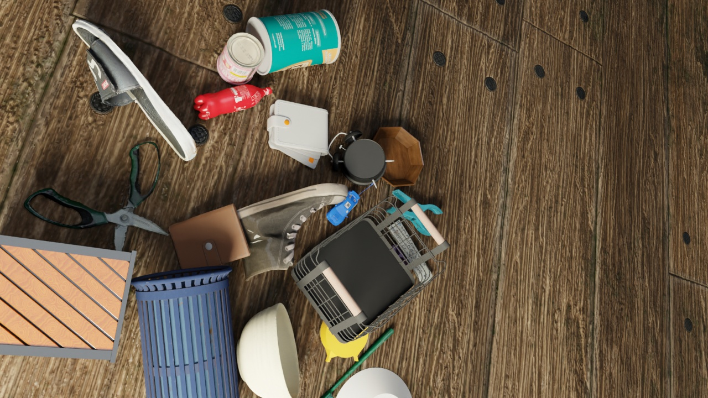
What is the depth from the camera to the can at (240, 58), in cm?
89.1
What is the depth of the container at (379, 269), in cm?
87.3
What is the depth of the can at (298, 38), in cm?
93.5
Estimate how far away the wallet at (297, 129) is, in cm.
94.0
